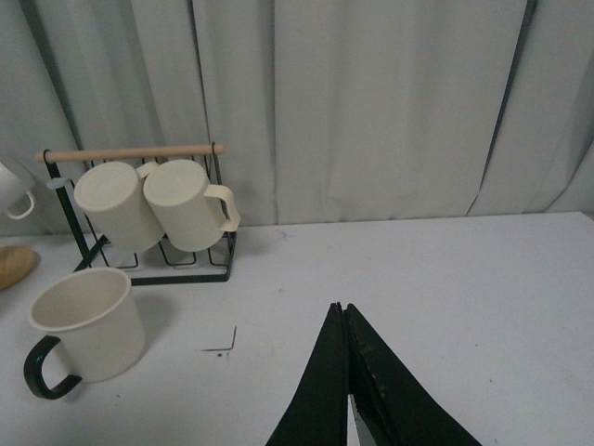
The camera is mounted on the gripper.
[INFO] measured depth of pixel <410, 343> (centimetres): 41.8
[INFO] measured distance pixel <287, 165> to pixel <48, 428> (centimetres): 42.4
[INFO] lens-to-pixel <500, 89> distance (centimetres): 50.7
